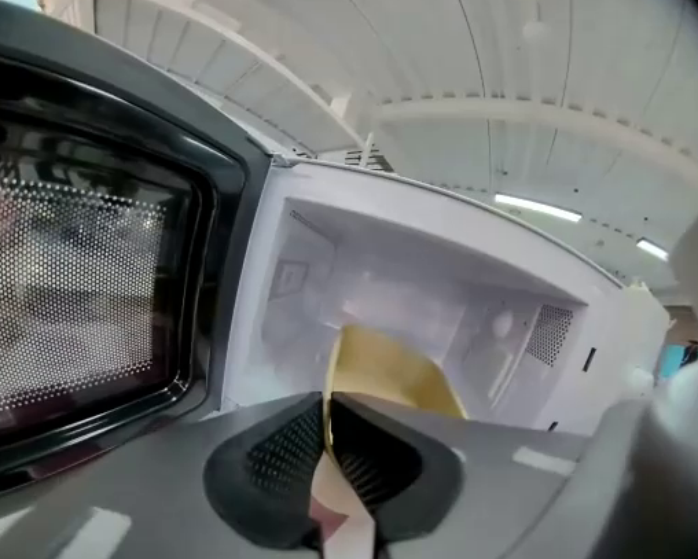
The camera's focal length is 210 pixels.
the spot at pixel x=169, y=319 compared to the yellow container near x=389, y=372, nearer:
spot at pixel x=169, y=319
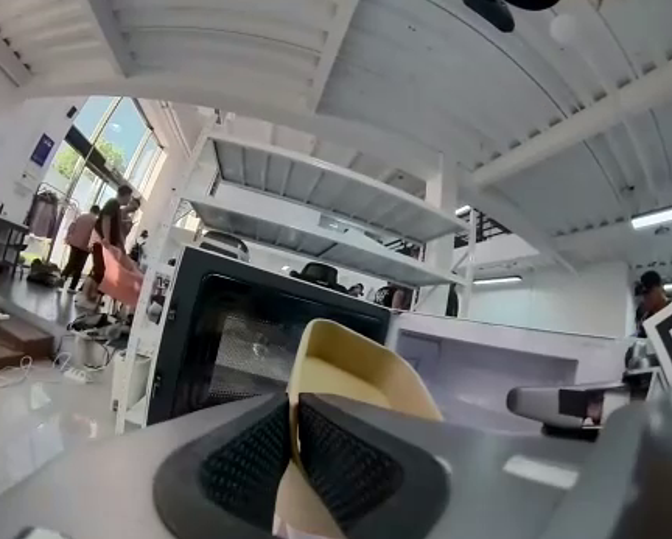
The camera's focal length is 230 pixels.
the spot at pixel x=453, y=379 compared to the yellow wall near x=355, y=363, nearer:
yellow wall near x=355, y=363
